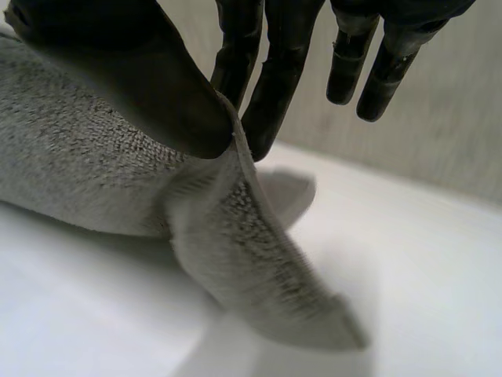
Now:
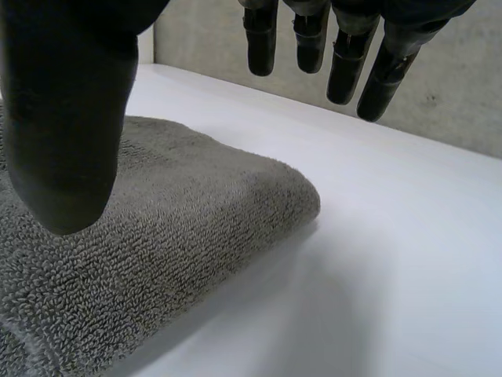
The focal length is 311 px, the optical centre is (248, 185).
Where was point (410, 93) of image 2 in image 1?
[307, 114]
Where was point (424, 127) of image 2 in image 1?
[322, 146]
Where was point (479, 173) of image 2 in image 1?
[365, 189]
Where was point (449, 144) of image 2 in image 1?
[345, 162]
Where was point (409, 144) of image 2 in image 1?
[305, 162]
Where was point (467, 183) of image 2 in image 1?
[351, 199]
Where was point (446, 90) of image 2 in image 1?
[338, 112]
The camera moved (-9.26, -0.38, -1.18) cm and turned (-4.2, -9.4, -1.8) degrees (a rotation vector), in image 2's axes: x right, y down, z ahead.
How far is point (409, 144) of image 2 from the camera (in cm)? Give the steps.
Same point in image 1: (305, 162)
Lens distortion: small
With the camera's turn undone = (305, 162) rotated by (4.2, 9.4, 1.8) degrees = (362, 140)
Disparity in x = 362 − 409 = -47 px
Pixels from centre = 362 − 248 = 114 px
Depth = (focal length × move right − pixels from centre × move ahead) ÷ disparity = (311 × (-9.26) − 114 × (-1.18)) ÷ (-47) = (-2879.86 − (-134.52)) ÷ (-47) = -2745.34 ÷ (-47) = 58.4 cm
